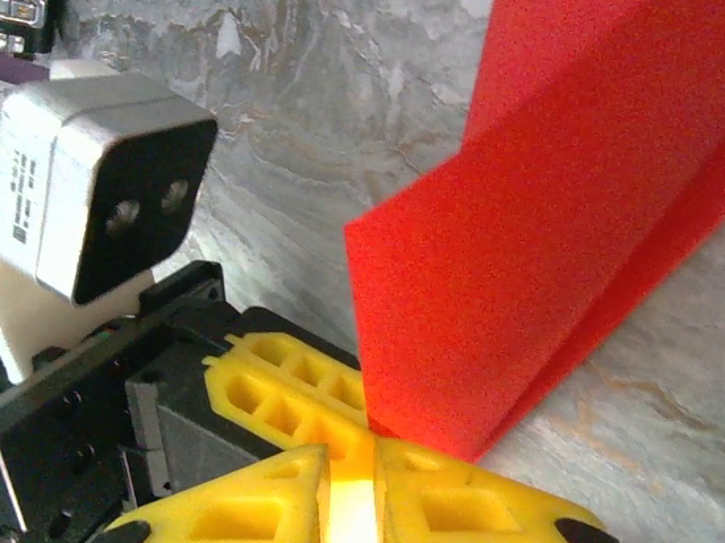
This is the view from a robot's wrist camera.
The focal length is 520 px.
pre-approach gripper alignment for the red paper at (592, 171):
right: 46 mm / up: 47 mm
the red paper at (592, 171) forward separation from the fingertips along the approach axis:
27 mm
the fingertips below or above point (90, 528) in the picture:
above
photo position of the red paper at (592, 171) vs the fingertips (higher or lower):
higher
